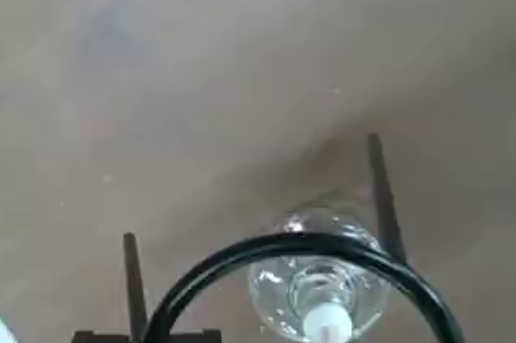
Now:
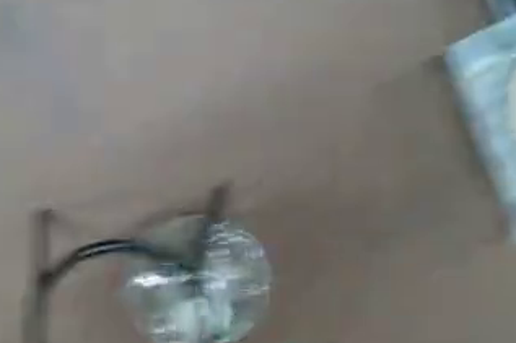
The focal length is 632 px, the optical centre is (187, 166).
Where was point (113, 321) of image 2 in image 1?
[236, 315]
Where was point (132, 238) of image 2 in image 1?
[248, 233]
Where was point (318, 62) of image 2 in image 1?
[434, 33]
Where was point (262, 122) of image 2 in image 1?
[377, 104]
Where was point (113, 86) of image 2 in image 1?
[214, 83]
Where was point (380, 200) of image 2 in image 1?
[515, 176]
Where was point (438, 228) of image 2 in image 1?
out of view
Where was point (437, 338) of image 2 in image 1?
out of view
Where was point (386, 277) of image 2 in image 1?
out of view
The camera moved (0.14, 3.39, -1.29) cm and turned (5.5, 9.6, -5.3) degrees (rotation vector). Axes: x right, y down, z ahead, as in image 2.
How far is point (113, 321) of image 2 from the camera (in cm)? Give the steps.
Same point in image 1: (236, 315)
Lens distortion: small
Corrected for the turn = (236, 315) rotated by (-5.5, -9.6, 5.3) degrees = (112, 380)
Shift in y = 380 - 321 = 59 px
Pixels from centre = 380 - 166 = 214 px
Depth = (focal length * move down - pixels from centre * move ahead) / shift = (632 * 3.39 - 214 * (-1.29)) / 59 = (2142.48 - (-276.06)) / 59 = 2418.54 / 59 = 41.0 cm
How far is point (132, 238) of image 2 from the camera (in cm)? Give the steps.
Same point in image 1: (248, 233)
Lens distortion: small
Corrected for the turn = (248, 233) rotated by (-5.5, -9.6, 5.3) degrees = (133, 296)
Shift in y = 296 - 238 = 58 px
Pixels from centre = 296 - 166 = 130 px
Depth = (focal length * move down - pixels from centre * move ahead) / shift = (632 * 3.39 - 130 * (-1.29)) / 58 = (2142.48 - (-167.7)) / 58 = 2310.18 / 58 = 39.8 cm
